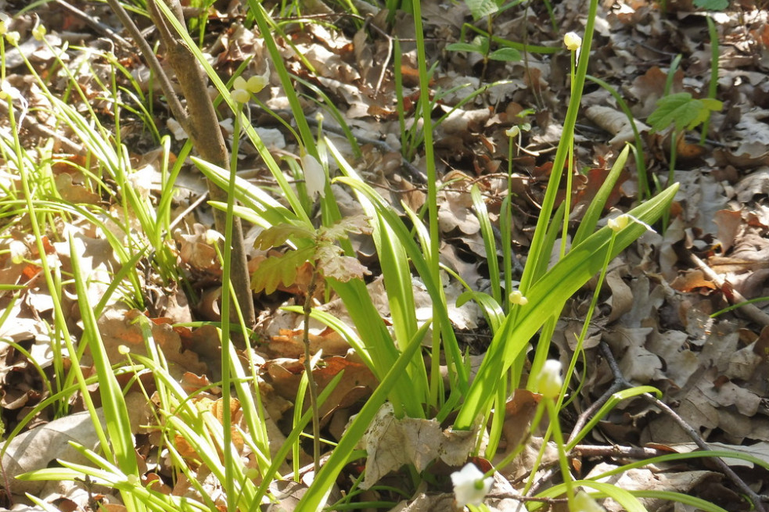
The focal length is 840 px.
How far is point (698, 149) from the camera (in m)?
0.722
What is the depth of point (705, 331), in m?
0.574
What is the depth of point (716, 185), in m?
0.696
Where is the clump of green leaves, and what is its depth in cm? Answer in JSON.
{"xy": [309, 252], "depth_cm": 37.5}
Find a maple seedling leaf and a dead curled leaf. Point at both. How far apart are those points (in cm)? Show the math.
Maple seedling leaf: at (682, 111), depth ≈ 66.4 cm
Dead curled leaf: at (410, 445), depth ≈ 45.7 cm
Offset in the image plane ≈ 31.6 cm
Depth offset = 66.4 − 45.7 = 20.7 cm
Total distance = √(offset in the image plane² + depth offset²) = √(31.6² + 20.7²) = 37.8 cm
